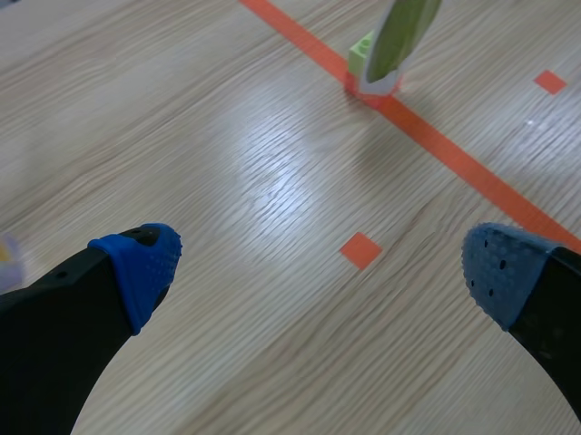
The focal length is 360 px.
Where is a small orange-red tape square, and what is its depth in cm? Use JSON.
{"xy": [360, 251], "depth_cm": 22.9}
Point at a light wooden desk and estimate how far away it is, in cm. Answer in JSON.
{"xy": [227, 136], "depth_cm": 26.7}
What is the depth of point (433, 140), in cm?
25.9
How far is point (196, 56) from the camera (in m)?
0.299
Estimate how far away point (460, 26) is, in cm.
30.0
